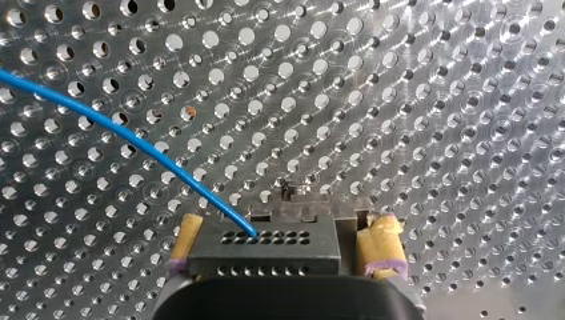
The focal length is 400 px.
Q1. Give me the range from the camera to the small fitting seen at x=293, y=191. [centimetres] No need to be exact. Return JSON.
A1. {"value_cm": 26}

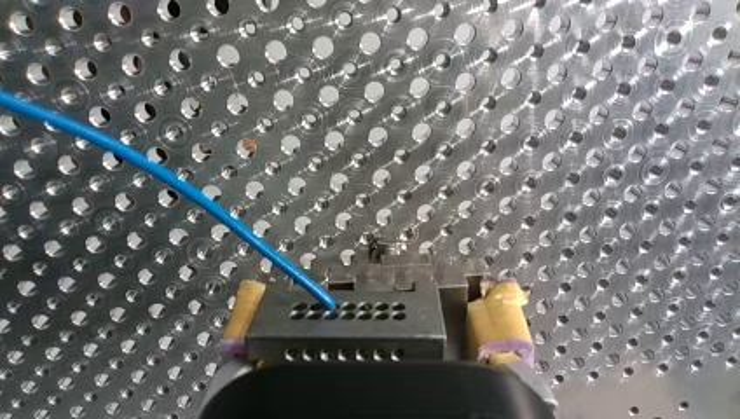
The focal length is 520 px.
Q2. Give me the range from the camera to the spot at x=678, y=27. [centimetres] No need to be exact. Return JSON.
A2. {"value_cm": 23}

